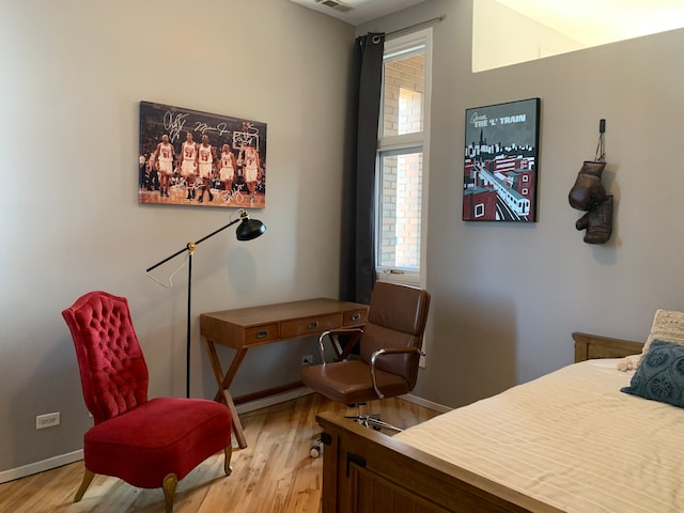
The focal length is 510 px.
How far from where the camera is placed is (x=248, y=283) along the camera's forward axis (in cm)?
378

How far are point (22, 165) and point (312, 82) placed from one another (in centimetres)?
219

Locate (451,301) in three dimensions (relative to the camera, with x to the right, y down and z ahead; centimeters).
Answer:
(81, 34, 378)

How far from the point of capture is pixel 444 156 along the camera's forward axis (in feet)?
12.4

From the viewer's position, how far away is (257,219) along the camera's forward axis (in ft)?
11.7

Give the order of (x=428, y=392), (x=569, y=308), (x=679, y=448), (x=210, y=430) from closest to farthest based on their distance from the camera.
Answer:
1. (x=679, y=448)
2. (x=210, y=430)
3. (x=569, y=308)
4. (x=428, y=392)

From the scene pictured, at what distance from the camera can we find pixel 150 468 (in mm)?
2330

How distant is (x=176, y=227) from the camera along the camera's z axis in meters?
3.36

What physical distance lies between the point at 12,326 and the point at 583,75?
140 inches

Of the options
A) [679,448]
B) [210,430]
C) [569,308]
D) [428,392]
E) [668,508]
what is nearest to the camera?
[668,508]

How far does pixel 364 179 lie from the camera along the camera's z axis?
166 inches

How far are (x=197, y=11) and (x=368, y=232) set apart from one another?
2.02 metres

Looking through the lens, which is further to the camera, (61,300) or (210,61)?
(210,61)

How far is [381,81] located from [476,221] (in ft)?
4.72

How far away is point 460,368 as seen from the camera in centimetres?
374

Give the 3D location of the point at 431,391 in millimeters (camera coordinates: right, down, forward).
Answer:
(685, 1038, 3926)

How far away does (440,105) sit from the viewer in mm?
3801

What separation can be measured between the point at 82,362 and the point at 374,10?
328 cm

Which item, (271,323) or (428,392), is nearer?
(271,323)

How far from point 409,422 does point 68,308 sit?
233 centimetres

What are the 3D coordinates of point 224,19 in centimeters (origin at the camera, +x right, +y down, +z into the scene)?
(-80, -162, 350)

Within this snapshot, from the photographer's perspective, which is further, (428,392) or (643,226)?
(428,392)

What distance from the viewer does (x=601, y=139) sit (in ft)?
9.87
